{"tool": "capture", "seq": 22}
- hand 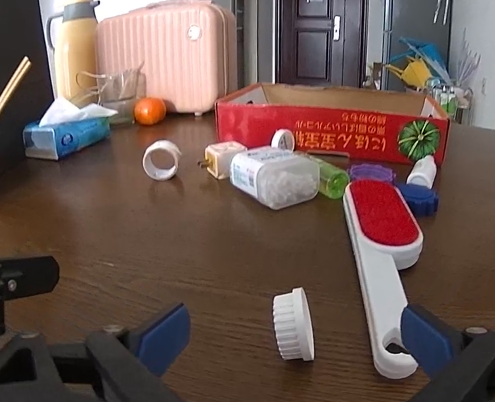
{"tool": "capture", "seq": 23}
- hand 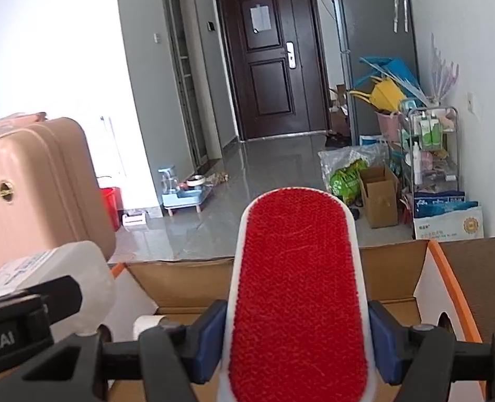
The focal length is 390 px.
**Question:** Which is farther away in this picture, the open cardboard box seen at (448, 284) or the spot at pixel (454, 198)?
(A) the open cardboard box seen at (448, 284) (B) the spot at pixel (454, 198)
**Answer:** (B)

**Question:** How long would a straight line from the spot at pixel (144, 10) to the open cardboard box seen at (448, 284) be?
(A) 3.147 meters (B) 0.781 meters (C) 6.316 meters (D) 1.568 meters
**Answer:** (A)

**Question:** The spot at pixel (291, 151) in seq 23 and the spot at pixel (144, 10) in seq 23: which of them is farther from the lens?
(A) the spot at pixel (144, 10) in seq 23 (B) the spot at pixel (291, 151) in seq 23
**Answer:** (B)

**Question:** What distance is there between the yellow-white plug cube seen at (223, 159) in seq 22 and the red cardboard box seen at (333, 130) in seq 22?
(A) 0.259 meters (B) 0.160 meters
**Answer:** (B)

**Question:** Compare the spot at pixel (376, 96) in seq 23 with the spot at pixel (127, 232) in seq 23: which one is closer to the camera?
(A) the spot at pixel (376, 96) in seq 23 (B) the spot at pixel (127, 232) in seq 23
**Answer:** (A)

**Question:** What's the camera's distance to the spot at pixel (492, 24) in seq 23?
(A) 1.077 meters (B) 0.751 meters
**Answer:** (A)

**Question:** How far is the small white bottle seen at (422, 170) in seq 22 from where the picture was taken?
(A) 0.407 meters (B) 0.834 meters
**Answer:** (A)

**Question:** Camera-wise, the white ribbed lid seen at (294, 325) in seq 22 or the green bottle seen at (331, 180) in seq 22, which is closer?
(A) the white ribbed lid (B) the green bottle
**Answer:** (A)

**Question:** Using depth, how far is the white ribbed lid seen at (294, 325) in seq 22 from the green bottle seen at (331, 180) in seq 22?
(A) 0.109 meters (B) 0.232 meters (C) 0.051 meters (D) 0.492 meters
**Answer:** (B)

